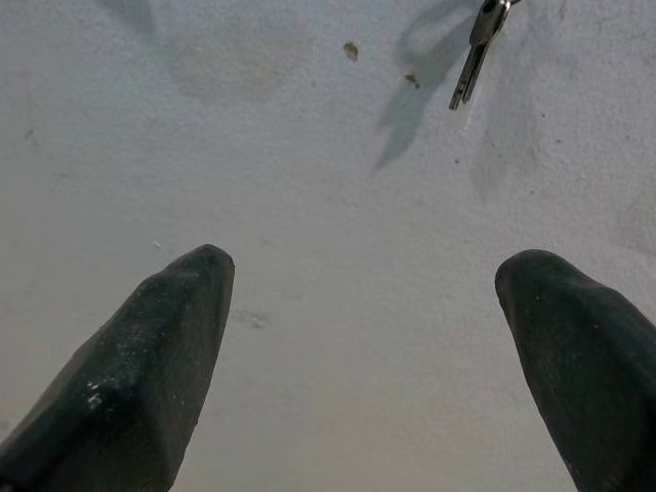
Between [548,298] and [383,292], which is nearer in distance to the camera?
[548,298]

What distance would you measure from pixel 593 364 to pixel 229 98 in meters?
0.228

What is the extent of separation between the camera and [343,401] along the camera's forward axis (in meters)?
0.318

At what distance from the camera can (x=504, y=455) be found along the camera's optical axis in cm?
30.9

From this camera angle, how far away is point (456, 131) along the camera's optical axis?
0.228 meters

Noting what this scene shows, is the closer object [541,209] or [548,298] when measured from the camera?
[548,298]

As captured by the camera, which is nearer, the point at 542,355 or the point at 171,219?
the point at 542,355

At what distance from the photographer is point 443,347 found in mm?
283

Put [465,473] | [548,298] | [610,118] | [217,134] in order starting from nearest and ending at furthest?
[548,298] < [610,118] < [217,134] < [465,473]

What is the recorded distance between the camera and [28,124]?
0.271 meters

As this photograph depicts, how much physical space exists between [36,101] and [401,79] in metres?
0.231

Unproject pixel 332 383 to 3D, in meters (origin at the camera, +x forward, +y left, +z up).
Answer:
(0.314, -0.004, -0.108)

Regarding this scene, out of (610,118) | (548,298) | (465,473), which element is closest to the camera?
(548,298)

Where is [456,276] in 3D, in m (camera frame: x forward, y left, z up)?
(0.261, -0.082, -0.021)

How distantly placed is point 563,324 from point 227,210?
22.7cm

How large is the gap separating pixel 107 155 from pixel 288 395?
0.721ft

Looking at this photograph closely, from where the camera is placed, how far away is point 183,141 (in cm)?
25.8

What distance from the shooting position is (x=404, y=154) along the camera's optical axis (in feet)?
0.780

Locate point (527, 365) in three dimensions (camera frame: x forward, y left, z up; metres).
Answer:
(0.089, -0.044, -0.027)

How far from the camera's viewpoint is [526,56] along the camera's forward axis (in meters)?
0.207

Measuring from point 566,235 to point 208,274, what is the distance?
22.5 cm

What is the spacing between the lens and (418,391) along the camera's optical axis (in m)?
0.301

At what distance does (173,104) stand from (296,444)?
28.1cm
